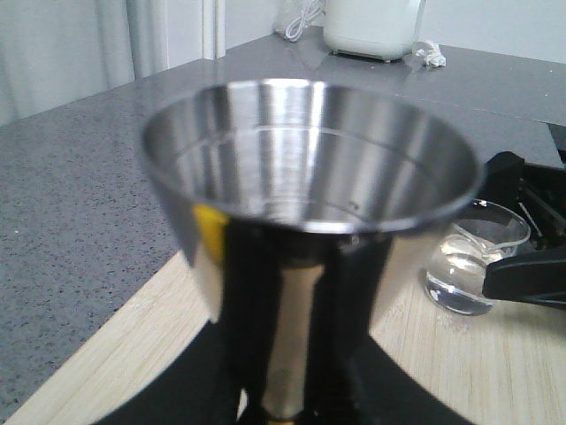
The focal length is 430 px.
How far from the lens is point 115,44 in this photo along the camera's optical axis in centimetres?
65.3

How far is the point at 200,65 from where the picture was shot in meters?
0.81

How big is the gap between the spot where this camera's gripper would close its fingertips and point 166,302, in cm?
16.7

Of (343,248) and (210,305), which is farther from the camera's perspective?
(210,305)

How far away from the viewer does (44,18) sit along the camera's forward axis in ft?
1.76

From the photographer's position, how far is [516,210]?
12.72 inches

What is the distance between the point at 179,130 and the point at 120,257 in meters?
0.26

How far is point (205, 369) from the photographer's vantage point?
2.86 inches

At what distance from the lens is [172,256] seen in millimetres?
331

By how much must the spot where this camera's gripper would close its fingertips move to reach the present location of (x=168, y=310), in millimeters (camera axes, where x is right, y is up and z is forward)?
(-68, -35, 143)

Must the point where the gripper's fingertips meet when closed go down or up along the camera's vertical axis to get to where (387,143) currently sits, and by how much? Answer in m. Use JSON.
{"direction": "up", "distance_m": 0.045}

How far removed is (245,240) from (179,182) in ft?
0.14

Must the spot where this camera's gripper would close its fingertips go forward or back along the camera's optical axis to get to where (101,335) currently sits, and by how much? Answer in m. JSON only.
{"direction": "forward", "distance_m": 0.123}

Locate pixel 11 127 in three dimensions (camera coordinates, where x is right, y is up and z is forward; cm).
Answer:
(-31.0, 7.7, 50.3)

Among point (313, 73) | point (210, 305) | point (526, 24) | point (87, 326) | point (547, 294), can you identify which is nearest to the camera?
point (210, 305)

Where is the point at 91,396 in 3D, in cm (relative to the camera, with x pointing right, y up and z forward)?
(-9.1, -9.5, 20.8)

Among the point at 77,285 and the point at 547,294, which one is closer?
the point at 547,294

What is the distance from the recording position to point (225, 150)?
107 mm

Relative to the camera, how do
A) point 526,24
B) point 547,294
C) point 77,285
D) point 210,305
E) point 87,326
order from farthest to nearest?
point 526,24
point 77,285
point 87,326
point 547,294
point 210,305

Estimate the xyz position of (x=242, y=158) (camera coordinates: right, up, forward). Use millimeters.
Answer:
(-10, 9, 112)

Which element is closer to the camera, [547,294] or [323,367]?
[323,367]

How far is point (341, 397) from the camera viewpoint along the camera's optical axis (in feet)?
0.22

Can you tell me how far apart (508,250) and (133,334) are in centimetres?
22.7

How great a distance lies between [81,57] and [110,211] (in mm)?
318

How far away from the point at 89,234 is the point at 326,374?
316 mm

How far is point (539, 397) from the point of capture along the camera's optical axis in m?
0.23

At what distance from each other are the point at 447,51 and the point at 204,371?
1.22 m
